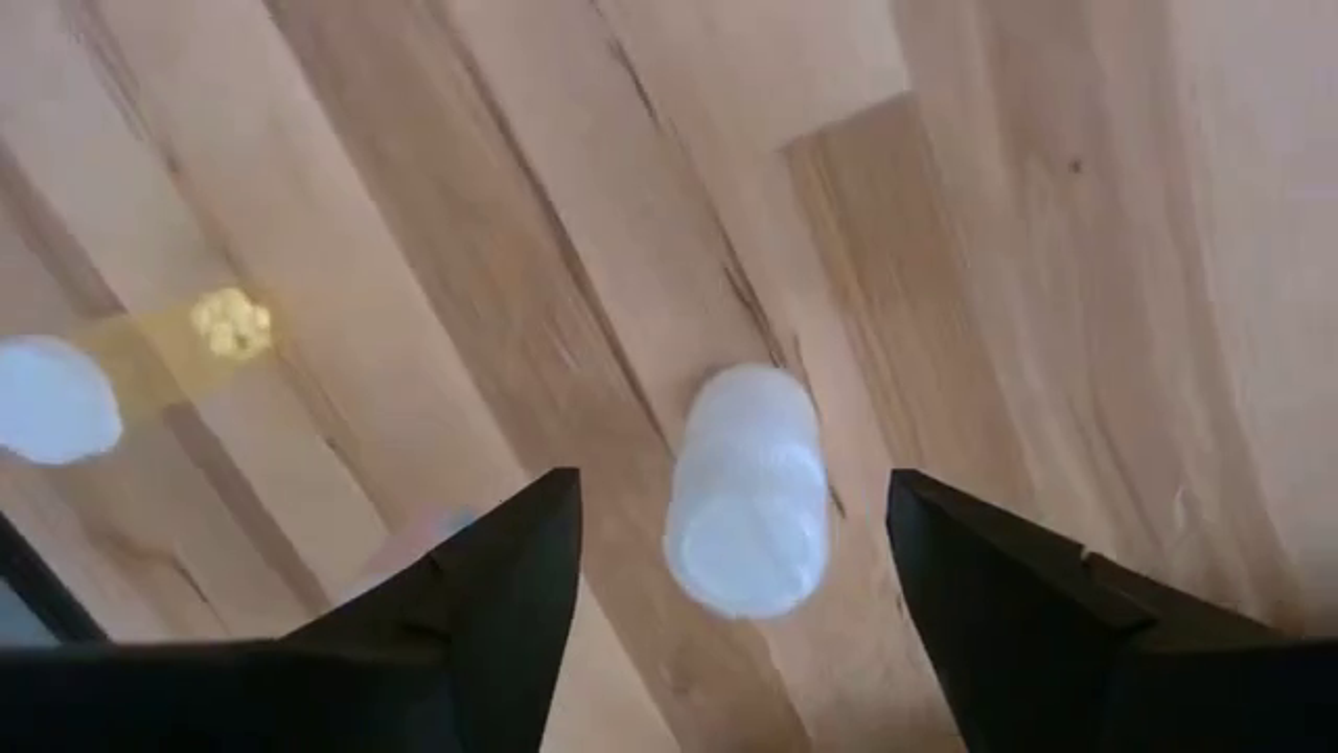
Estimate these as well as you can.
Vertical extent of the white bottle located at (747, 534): 63 millimeters
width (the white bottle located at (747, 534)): 31 millimeters
